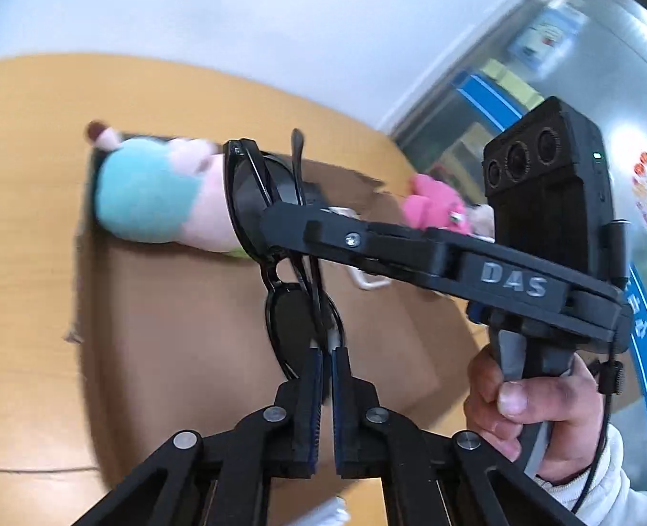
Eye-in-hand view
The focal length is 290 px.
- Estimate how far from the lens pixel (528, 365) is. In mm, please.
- 109 millimetres.
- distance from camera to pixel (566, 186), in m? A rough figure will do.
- 0.10 metres.
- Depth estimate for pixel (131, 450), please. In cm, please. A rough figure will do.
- 15 centimetres.
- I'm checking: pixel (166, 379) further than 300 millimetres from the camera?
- No.
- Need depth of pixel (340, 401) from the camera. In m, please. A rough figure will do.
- 0.08 metres.
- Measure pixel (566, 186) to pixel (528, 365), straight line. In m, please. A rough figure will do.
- 0.09 metres.
